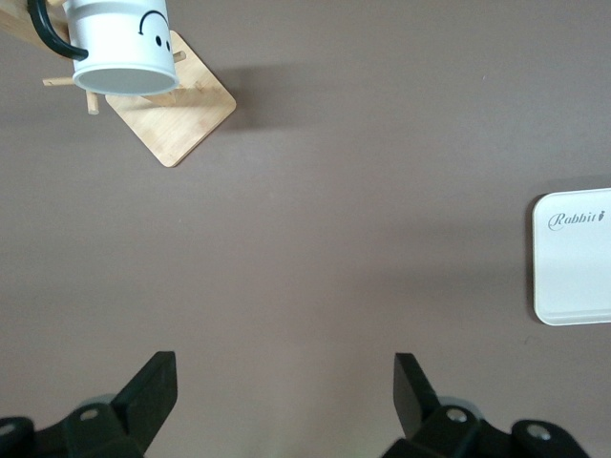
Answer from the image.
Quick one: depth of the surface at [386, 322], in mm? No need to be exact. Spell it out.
Six hundred thirty-four millimetres.

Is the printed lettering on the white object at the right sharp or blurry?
Sharp

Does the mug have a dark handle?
Yes, it does.

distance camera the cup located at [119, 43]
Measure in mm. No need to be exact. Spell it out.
Three hundred fifteen millimetres.

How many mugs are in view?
Just one

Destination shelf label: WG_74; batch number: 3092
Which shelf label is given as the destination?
WG_74

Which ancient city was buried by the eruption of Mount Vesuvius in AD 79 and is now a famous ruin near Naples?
The city was Pompeii.

